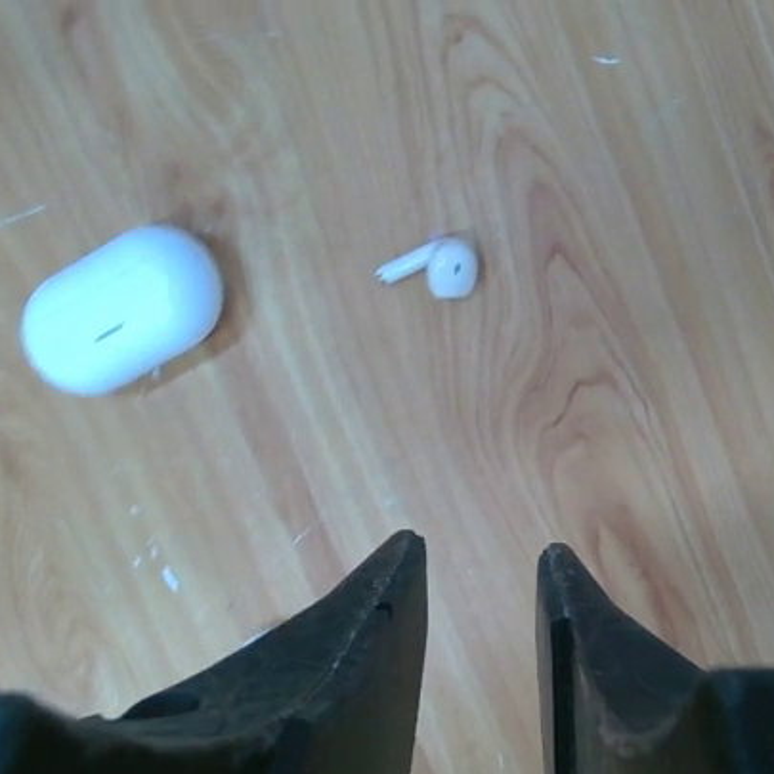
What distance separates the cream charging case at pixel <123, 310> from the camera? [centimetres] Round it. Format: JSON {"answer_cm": 25}
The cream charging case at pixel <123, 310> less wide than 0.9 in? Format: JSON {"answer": false}
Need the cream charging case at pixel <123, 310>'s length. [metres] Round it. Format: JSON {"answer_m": 0.07}
